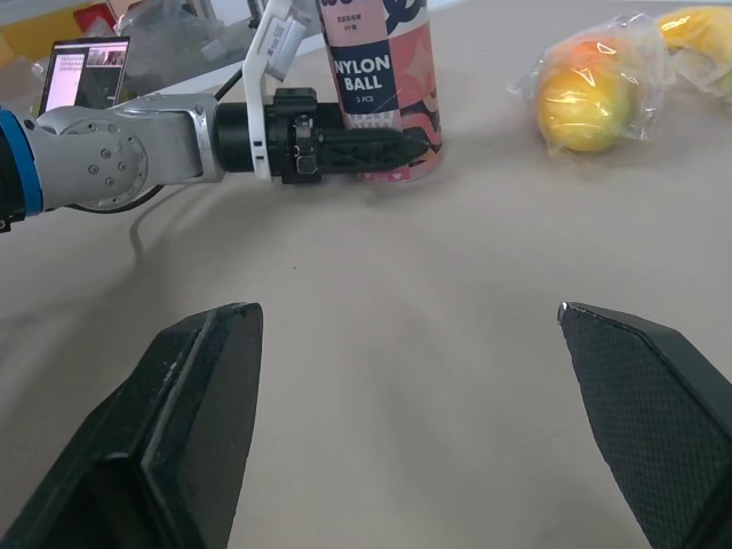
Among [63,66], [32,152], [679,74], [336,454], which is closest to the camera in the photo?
[336,454]

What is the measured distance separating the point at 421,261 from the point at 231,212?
0.164 m

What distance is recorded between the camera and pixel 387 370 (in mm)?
204

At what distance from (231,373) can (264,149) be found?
24.0cm

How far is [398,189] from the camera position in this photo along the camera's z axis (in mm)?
315

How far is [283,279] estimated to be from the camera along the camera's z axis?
27.5 centimetres

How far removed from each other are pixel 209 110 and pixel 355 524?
0.263m

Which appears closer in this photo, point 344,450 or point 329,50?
point 344,450

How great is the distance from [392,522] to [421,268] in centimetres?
13.5

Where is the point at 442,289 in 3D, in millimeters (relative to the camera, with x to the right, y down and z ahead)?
(39, 7, 234)

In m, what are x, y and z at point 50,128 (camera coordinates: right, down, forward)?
(-0.184, -0.086, 0.257)

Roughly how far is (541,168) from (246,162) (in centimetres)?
19.9

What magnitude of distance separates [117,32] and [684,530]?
1.387 meters

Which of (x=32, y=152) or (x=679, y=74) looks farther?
(x=679, y=74)

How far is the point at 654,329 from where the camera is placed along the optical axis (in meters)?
0.075

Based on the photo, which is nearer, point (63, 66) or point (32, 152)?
point (32, 152)

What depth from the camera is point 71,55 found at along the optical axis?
29.48 inches

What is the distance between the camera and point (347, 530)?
0.151 meters

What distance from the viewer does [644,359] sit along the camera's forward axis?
7.1 centimetres

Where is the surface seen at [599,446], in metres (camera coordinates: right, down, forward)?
(0.045, 0.033, 0.086)

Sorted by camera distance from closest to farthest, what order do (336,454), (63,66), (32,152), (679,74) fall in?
(336,454) → (32,152) → (679,74) → (63,66)

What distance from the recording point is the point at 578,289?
0.697 ft

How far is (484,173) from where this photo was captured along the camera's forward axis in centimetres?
30.8
